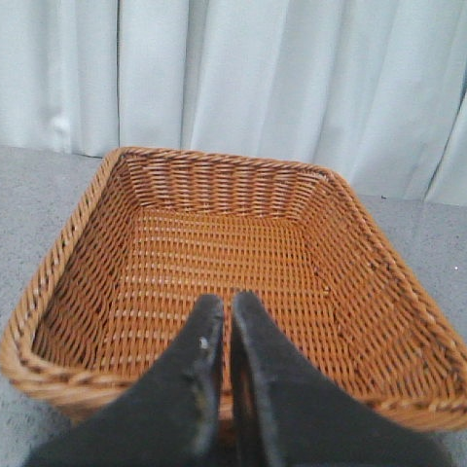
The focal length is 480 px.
What lateral offset do the fingertips have to make up to be aligned with the brown basket at x=245, y=262 in metres? Round it. Answer: Maybe 0.02 m to the right.
Determine if the end effector, advanced 0.1 m along its pointing direction, would still be short of the brown basket at x=245, y=262. Answer: Yes
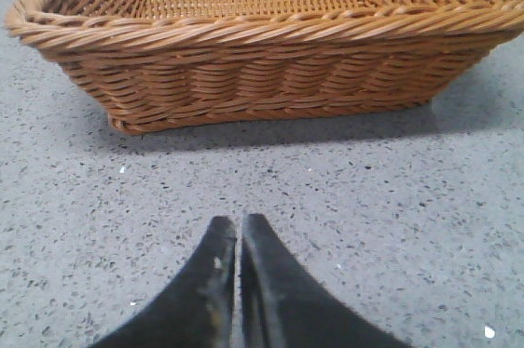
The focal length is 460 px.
Determine if the end effector, advanced 0.14 m along its pointing direction, would still be short of the empty brown wicker basket at x=263, y=65. Answer: No
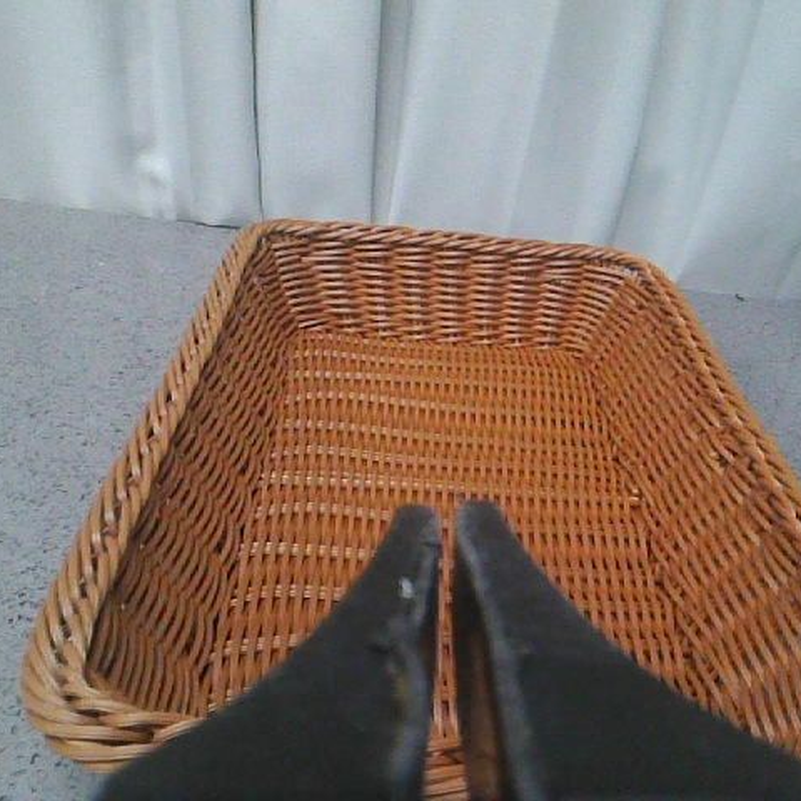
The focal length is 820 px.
Determine if the end effector, advanced 0.2 m along its pointing direction, would still be short of the brown wicker basket at x=461, y=453. Answer: Yes
